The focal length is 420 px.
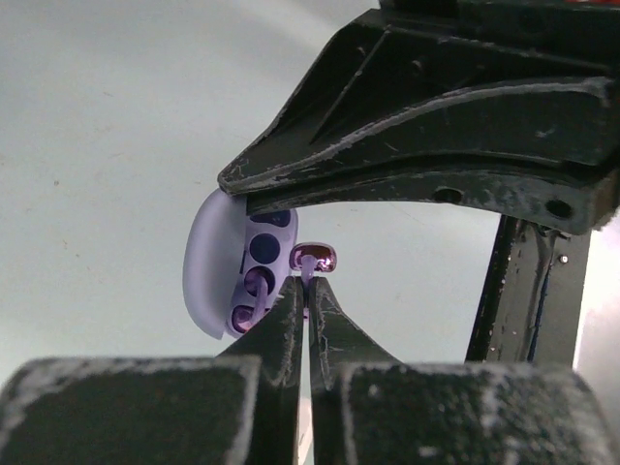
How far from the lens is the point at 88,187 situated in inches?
15.36

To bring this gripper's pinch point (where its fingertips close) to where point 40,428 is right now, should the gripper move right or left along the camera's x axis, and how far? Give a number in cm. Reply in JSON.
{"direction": "left", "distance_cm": 1.9}

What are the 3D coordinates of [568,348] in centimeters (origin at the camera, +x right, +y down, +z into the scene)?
(31.4, 14.1, 50.1)

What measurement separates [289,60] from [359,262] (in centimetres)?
25.3

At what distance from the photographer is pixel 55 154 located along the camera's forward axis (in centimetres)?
38.9

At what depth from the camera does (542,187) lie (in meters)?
0.12

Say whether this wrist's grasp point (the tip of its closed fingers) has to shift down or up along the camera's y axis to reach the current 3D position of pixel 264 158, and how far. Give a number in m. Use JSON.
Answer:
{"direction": "up", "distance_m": 0.046}

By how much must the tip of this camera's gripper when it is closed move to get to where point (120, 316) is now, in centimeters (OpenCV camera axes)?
(-16.8, 5.5, 22.1)

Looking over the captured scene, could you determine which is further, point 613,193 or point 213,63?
point 213,63

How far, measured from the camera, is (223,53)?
1.544 ft

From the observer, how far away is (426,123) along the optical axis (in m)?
0.12

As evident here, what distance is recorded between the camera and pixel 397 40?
0.14 meters

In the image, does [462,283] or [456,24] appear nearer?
[456,24]

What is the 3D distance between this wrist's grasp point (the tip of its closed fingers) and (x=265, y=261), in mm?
35

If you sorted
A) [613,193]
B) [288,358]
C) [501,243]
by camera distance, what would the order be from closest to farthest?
[288,358], [613,193], [501,243]

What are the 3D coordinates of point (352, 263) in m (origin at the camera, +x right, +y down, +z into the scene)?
(0.046, 0.034, 0.451)

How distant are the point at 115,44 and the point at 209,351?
1.084 feet

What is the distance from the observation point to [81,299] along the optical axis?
1.194 feet

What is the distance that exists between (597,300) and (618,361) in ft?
0.26

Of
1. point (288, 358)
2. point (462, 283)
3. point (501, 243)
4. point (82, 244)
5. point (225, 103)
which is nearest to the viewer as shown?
point (288, 358)

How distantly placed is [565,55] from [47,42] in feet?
1.56

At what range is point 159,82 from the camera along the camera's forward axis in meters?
0.44

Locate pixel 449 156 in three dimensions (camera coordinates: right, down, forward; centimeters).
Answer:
(4.3, -2.4, 12.9)

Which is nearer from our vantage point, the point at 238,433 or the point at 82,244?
the point at 238,433

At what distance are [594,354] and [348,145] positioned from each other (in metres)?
0.55

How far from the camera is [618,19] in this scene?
87mm

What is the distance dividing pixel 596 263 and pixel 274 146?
0.57 metres
